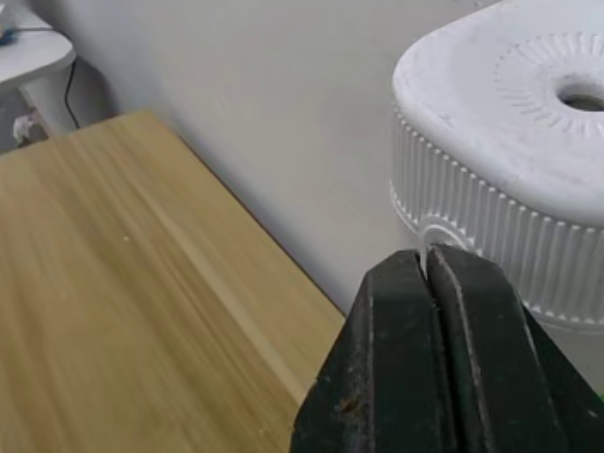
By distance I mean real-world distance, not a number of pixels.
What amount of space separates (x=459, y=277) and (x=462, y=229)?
0.021 meters

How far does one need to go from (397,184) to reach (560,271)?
3.3cm

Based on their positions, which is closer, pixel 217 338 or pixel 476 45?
pixel 476 45

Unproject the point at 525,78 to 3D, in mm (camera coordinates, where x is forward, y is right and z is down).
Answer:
(100, 35, -23)

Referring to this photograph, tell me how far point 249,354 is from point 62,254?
0.556 feet

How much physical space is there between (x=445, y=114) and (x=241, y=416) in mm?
304

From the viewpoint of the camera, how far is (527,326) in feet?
0.232

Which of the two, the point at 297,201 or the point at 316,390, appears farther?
the point at 297,201

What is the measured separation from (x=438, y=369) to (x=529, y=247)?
28mm

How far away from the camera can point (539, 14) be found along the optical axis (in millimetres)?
110

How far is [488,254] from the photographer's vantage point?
93 mm

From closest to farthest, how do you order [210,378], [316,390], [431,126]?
[316,390], [431,126], [210,378]

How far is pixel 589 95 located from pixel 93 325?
0.382 m

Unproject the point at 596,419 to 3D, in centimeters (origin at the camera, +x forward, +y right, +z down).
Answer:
(6.4, 2.9, 1.9)

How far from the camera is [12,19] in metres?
0.857

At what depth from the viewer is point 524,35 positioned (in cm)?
10.7

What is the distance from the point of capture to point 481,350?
0.220ft

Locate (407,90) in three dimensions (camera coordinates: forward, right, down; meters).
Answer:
(0.101, 0.016, -0.021)

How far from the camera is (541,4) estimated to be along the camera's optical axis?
0.112 m

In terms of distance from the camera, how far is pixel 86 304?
17.58 inches

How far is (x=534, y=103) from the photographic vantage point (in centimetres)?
9.5

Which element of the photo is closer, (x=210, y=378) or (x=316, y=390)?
(x=316, y=390)

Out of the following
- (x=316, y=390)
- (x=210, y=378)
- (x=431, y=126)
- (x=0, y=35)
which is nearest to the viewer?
(x=316, y=390)
